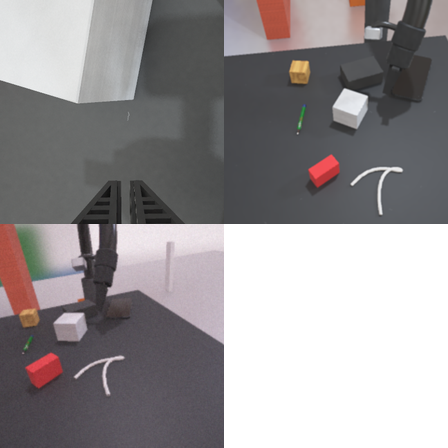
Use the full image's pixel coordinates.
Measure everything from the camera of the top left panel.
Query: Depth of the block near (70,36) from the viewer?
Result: around 125mm
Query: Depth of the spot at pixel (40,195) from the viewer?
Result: around 216mm
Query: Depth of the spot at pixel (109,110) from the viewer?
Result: around 179mm
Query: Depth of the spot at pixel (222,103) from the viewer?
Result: around 144mm
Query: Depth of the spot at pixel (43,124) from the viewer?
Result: around 210mm
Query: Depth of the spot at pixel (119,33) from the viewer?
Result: around 140mm
